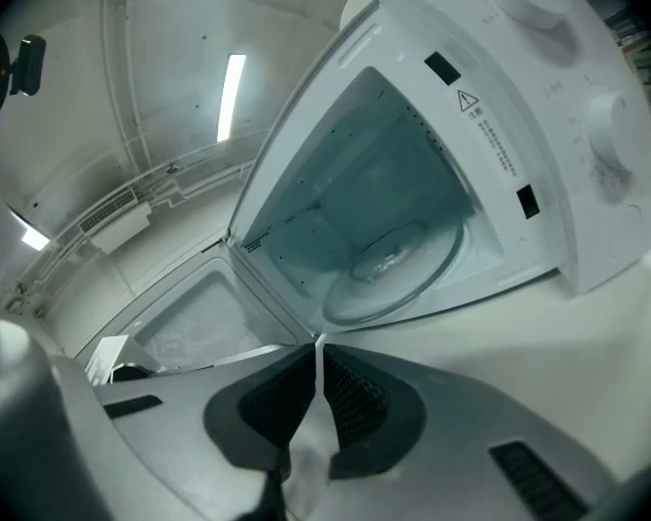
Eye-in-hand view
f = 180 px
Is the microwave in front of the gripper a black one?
No, the microwave is white.
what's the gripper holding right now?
Nothing visible between the fingers
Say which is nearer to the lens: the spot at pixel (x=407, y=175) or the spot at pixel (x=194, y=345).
spot at pixel (x=194, y=345)
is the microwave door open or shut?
Open
